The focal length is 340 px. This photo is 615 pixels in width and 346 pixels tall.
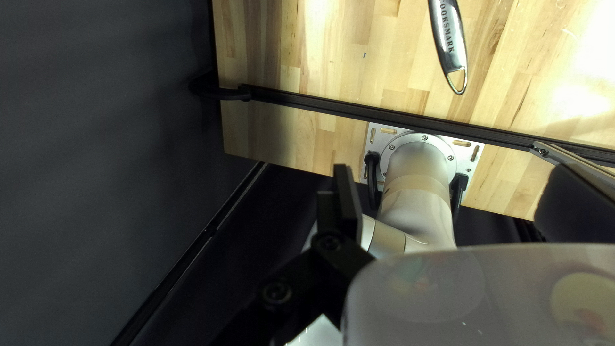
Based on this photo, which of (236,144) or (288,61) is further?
(236,144)

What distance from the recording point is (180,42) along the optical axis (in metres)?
0.614

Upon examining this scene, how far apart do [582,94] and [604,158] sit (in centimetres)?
10.3

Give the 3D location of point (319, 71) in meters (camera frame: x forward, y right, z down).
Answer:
(0.559, 0.020, -0.175)

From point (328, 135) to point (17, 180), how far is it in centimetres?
44.1

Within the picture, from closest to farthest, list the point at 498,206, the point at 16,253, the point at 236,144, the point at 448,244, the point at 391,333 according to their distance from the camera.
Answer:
1. the point at 391,333
2. the point at 448,244
3. the point at 16,253
4. the point at 498,206
5. the point at 236,144

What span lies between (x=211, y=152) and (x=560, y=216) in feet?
2.468

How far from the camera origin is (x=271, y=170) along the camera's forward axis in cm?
111.5

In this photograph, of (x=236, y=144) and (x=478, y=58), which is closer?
(x=478, y=58)

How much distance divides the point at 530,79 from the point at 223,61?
482mm

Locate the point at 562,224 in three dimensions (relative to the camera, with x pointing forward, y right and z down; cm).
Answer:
(13.5, 10.1, 1.8)

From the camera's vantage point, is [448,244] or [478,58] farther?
[478,58]

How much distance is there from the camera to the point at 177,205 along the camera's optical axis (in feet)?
2.351

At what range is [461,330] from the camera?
0.061 metres

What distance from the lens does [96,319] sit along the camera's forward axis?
0.555 meters

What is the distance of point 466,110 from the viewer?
524mm

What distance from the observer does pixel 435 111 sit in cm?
53.8

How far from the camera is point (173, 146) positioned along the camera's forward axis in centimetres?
66.2

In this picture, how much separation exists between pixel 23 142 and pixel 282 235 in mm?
609

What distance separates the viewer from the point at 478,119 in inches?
20.72

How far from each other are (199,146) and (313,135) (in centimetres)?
28.1

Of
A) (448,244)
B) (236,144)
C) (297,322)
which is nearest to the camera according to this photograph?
(297,322)

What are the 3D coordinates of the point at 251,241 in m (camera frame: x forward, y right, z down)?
(0.882, -0.145, 0.164)
